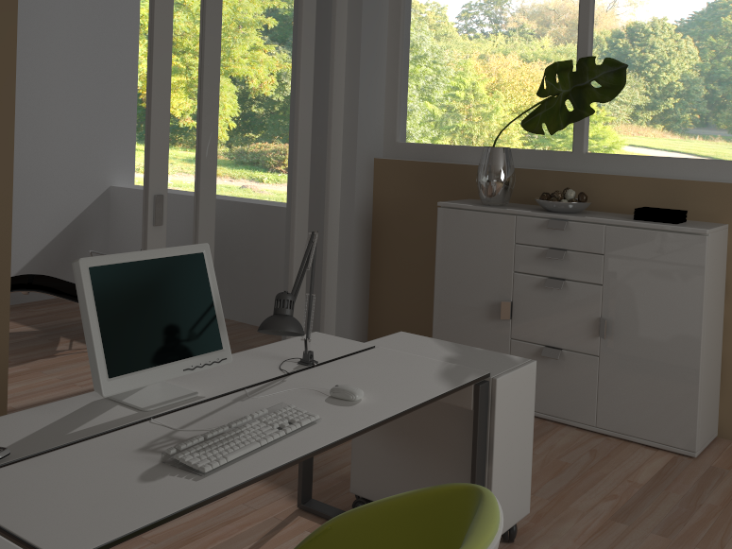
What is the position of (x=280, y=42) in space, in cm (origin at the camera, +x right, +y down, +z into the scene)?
(-50, -135, 477)

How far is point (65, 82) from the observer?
6.77 meters

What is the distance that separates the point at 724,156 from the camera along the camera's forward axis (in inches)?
165

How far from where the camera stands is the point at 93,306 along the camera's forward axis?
2369 mm

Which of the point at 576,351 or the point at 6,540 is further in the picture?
the point at 576,351

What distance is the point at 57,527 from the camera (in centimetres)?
180

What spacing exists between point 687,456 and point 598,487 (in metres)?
0.63

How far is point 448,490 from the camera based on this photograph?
1781 mm

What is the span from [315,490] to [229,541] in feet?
1.69

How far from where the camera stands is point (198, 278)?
2.67 meters

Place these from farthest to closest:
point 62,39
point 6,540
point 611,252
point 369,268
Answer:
point 62,39 > point 369,268 > point 611,252 > point 6,540

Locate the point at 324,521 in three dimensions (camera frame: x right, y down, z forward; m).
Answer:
(-0.15, 0.93, 3.38)

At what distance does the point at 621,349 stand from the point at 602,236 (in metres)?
0.56

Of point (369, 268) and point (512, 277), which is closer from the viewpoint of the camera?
point (512, 277)

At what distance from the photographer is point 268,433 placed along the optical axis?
7.46 ft

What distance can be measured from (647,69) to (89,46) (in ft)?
15.3

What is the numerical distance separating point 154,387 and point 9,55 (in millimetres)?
1671

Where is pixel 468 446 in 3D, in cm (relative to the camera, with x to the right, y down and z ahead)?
(36, 59, 301)

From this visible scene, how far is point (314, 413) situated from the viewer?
248 cm

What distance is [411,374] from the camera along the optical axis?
2.87m

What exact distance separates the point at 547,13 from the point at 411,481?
9.41ft

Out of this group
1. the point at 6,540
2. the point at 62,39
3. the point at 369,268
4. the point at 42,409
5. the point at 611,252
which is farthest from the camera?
the point at 62,39

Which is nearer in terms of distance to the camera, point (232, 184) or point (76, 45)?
point (232, 184)
